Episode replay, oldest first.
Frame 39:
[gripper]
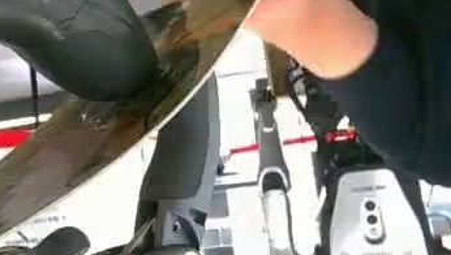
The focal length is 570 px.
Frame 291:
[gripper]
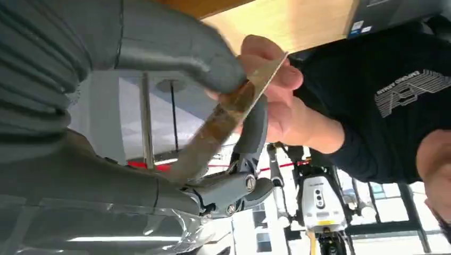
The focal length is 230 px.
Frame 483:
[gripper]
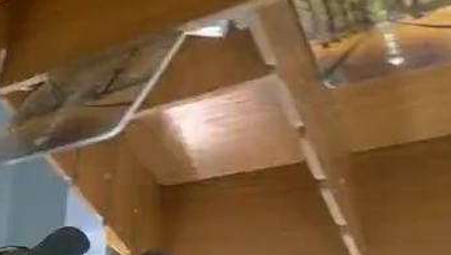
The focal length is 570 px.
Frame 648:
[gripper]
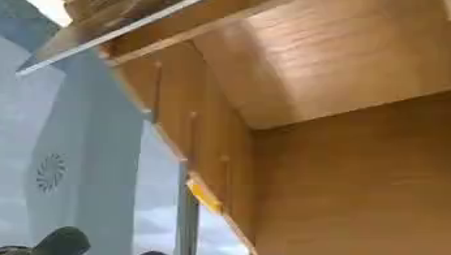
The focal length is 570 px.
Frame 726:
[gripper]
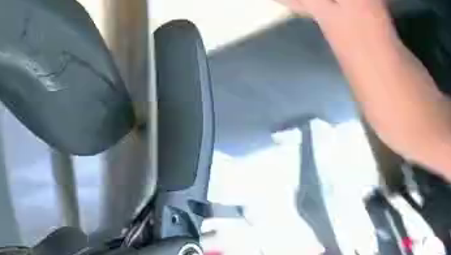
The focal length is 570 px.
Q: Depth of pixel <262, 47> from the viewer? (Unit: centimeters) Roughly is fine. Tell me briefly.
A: Approximately 244cm.
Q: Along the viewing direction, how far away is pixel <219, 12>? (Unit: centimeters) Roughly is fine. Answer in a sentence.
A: That's 56cm.
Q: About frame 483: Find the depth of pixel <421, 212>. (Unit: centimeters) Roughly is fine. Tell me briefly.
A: Roughly 24cm from the viewpoint.
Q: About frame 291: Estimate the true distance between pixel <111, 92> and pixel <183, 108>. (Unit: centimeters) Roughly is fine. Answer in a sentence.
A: The distance is about 170cm.
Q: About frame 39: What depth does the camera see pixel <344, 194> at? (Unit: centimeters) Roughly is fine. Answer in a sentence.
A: The depth is 176cm.
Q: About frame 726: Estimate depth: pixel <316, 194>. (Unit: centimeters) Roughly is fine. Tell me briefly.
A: Roughly 342cm.
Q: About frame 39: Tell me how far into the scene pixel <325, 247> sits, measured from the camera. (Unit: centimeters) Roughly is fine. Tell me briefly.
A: 178cm from the camera.
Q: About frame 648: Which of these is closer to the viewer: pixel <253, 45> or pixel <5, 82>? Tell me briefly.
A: Should be pixel <253, 45>.
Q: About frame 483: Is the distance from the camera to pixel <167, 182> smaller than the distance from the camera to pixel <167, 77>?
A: no
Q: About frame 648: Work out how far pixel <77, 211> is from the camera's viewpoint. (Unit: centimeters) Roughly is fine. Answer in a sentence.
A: I'd estimate 118cm.
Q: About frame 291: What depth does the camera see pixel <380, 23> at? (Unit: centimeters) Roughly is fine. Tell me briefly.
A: 46cm from the camera.
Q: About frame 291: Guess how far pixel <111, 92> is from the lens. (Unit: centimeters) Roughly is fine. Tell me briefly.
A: 120cm.
